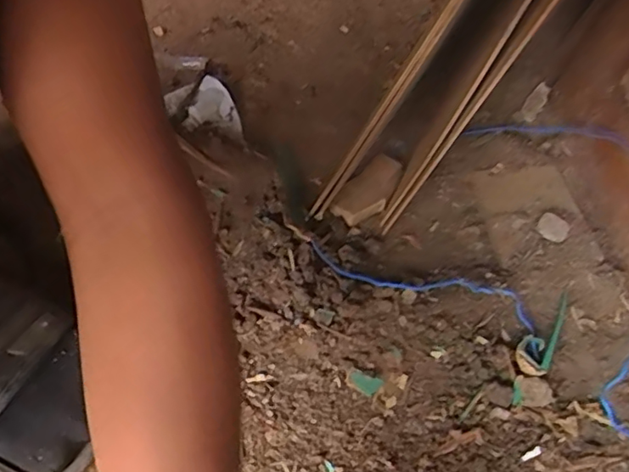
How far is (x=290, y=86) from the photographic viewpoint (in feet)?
2.066

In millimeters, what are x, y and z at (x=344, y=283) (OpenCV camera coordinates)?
(24, 37, 449)

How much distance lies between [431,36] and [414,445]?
0.892ft

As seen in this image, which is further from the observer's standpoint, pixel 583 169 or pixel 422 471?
pixel 583 169

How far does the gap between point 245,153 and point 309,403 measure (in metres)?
0.252

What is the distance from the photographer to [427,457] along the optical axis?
39.3 centimetres

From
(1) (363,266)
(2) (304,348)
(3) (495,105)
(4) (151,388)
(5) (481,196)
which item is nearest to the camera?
(4) (151,388)

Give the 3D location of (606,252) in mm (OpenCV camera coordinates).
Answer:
(244, 14, 474)

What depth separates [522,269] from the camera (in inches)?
18.17

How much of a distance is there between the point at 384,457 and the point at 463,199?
0.826ft

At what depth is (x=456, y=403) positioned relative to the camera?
0.410 m

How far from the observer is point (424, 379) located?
41.6 cm

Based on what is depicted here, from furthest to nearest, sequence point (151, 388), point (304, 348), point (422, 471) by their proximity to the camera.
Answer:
1. point (304, 348)
2. point (422, 471)
3. point (151, 388)

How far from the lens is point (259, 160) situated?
0.543 meters

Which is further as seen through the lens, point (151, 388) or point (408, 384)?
point (408, 384)

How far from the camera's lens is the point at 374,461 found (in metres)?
0.392

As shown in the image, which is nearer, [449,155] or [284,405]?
[284,405]

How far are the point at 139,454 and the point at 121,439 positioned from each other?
1.2 cm

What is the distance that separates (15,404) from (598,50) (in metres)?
0.676

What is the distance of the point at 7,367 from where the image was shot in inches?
14.58

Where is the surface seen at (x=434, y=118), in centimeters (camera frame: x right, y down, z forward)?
(12.8, -12.5, 60.4)

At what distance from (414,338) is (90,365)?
0.829 ft

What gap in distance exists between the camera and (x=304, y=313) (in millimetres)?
442
